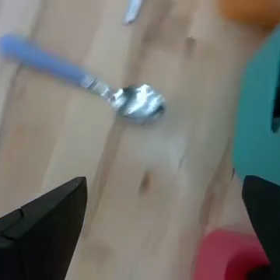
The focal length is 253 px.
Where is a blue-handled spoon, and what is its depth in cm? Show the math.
Position in the image: (87, 78)
Opposite edges: (3, 35), (161, 113)
Size in pixels = sqrt((161 - 3)^2 + (113 - 35)^2) = 176 px
Actual size ≈ 16.1 cm
Depth = focal length * actual size / size in pixels = 253 * 16.1 / 176 = 23.1 cm
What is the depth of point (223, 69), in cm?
25.1
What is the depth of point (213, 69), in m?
0.250
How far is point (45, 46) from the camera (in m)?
0.232
